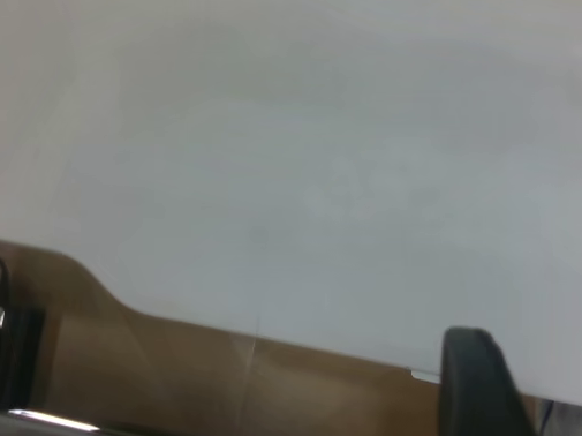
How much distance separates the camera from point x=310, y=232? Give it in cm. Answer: 40.7
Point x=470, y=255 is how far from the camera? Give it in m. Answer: 0.399
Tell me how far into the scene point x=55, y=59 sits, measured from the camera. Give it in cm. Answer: 43.8
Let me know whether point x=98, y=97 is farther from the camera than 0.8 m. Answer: No.
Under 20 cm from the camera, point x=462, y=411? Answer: Yes.
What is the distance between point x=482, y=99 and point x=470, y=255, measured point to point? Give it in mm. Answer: 94
